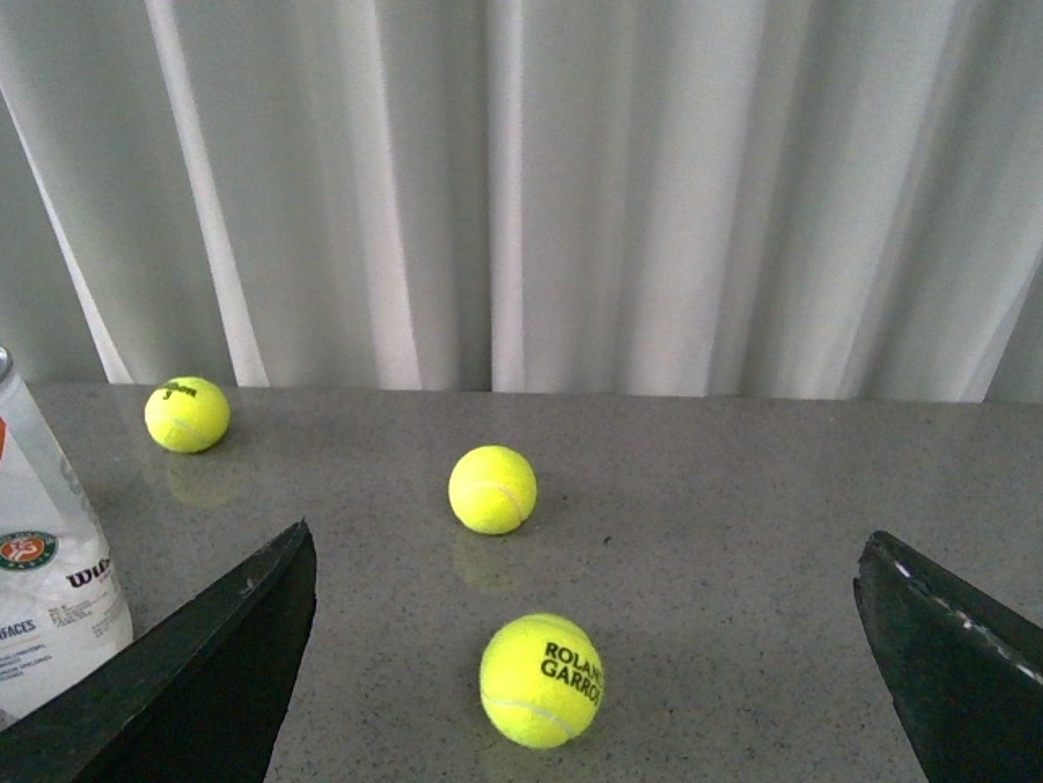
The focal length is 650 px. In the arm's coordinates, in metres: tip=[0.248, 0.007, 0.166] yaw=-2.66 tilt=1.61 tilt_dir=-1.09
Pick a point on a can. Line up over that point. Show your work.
Can: at (49, 557)
Going straight down, the gripper lands: below the picture
Offset right in the picture ~ -0.254 m
Offset up in the picture ~ 0.175 m
Picture right, in the arm's axes = (cos(yaw), sin(yaw)) = (cos(-2.66), sin(-2.66)) = (-0.886, -0.463)
Picture up, in the arm's axes = (-sin(yaw), cos(yaw)) = (0.463, -0.886)
Move = offset right * picture right + offset up * picture up = -0.254 * (-0.886, -0.463) + 0.175 * (0.463, -0.886) = (0.306, -0.037) m
New position = tip + move = (0.248, 0.007) + (0.306, -0.037) = (0.554, -0.030) m
Length of the move = sqrt(0.306**2 + (-0.037)**2) = 0.308 m
Lined up before the move (within 0.02 m)? 0.308 >= 0.02, so no
